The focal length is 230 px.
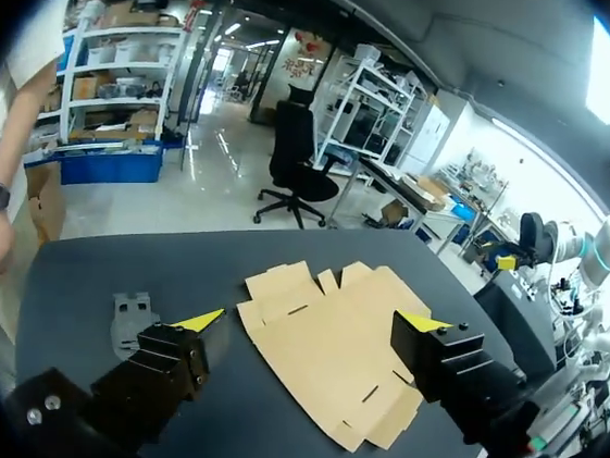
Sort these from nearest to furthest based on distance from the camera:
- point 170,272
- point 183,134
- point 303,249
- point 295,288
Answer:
point 170,272 → point 295,288 → point 303,249 → point 183,134

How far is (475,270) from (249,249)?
151.32 inches

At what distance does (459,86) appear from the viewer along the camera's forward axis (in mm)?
3098

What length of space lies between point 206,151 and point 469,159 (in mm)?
4816

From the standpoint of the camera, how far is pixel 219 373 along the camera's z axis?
24.4cm

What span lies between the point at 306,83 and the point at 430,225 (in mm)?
2890

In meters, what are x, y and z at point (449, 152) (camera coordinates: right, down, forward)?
(2.952, -1.590, 3.838)

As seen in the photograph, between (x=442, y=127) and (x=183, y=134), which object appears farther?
(x=442, y=127)

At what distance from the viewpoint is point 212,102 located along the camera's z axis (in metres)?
4.025

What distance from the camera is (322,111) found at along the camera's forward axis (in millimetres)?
2904

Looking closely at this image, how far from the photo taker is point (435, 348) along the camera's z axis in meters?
0.063

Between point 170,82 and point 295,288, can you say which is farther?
point 170,82

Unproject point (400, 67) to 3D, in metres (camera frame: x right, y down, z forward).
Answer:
(1.922, -3.313, 3.522)

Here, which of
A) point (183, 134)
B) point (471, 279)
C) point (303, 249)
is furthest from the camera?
point (471, 279)

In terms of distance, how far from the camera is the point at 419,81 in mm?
2705

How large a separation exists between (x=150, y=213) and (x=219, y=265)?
1434 mm

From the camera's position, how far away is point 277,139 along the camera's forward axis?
1678 millimetres

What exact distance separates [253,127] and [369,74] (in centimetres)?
254.2

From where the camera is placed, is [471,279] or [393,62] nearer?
[471,279]

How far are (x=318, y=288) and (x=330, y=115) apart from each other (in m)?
2.906

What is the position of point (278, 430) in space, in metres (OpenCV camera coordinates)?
(-0.035, 0.253, 0.204)

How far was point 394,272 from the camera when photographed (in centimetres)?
58.8

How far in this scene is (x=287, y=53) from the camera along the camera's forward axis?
227.9 cm
